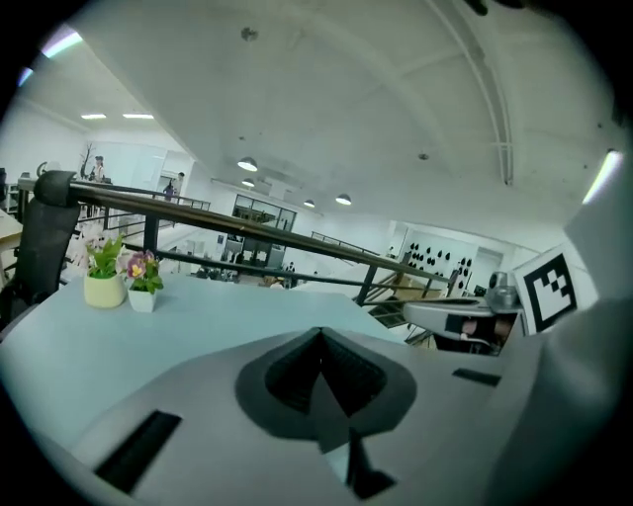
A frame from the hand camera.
What's the distance from my viewpoint to point (231, 210)?
5.850 m
Camera-to-point (293, 217) range?
7.102 m
I'm trying to figure out if point (287, 354) or point (318, 313) is closer to the camera. Which?
point (287, 354)
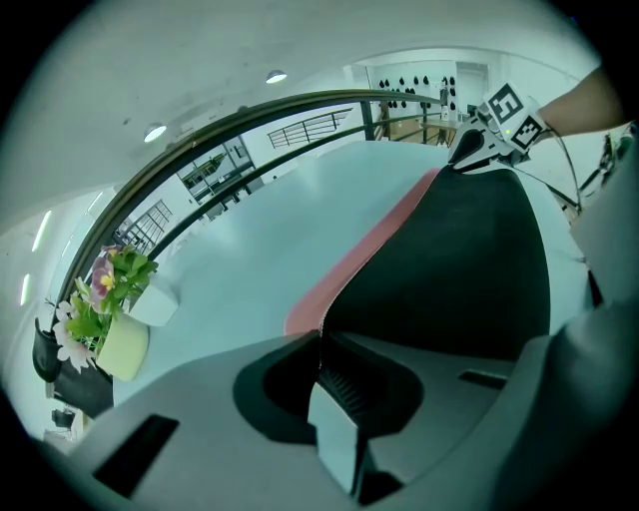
What's the distance from my viewpoint to point (411, 181)?
0.262 m
Camera-to-point (332, 223) range?
0.228 m
I'm trying to figure out if point (385, 270) or point (394, 127) is closer to the camera. Which?
point (385, 270)
